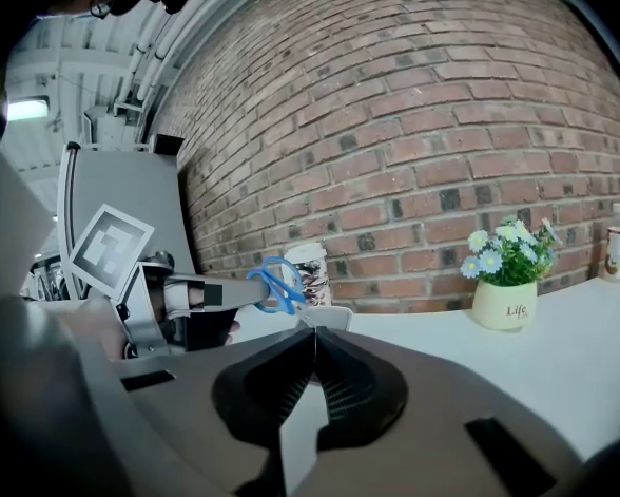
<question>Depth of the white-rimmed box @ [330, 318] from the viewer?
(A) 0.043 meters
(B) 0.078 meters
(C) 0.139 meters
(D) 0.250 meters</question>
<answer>D</answer>
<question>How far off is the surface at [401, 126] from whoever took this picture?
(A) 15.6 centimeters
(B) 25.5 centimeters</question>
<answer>B</answer>
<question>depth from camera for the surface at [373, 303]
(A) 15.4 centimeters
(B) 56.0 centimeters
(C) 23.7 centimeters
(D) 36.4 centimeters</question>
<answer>D</answer>
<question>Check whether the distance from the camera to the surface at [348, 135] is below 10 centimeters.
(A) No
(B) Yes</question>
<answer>A</answer>
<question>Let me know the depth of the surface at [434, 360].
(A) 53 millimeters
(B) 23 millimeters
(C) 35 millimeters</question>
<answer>A</answer>
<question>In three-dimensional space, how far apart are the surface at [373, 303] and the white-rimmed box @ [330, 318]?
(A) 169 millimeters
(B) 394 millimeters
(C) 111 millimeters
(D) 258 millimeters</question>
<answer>A</answer>
